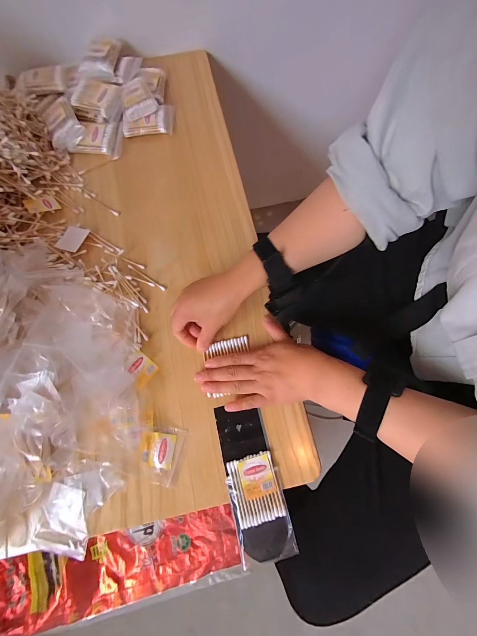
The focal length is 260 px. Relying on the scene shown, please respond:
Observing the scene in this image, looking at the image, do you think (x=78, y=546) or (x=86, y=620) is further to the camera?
(x=86, y=620)

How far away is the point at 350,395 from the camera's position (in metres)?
0.269

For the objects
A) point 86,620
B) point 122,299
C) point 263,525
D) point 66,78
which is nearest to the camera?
point 263,525

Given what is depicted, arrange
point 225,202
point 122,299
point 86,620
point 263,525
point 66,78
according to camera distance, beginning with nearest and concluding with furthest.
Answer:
point 263,525 → point 122,299 → point 225,202 → point 66,78 → point 86,620

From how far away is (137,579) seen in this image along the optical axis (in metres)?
0.723

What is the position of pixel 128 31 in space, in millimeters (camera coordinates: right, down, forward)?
(-191, -499, 458)

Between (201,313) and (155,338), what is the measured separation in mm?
102

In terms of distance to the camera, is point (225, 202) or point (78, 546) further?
point (225, 202)

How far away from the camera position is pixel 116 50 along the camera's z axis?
0.470m

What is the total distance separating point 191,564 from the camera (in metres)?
0.720

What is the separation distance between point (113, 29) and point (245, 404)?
65.8 cm

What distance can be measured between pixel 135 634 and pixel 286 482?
3.653ft

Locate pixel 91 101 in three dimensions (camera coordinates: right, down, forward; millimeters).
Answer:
(-254, -372, 453)

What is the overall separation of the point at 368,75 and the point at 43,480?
3.092ft

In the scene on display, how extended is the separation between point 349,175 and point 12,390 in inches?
17.40

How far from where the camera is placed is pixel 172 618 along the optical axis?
0.904 m

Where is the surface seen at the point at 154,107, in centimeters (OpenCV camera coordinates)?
(-14.5, -36.3, 45.2)

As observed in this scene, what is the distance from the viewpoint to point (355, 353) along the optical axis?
16.56 inches

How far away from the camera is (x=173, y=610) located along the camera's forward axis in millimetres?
920

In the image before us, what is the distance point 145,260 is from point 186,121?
28.0 cm

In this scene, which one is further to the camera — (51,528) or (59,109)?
(59,109)

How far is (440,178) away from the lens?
22.3 centimetres

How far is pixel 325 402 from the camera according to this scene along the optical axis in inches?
11.44
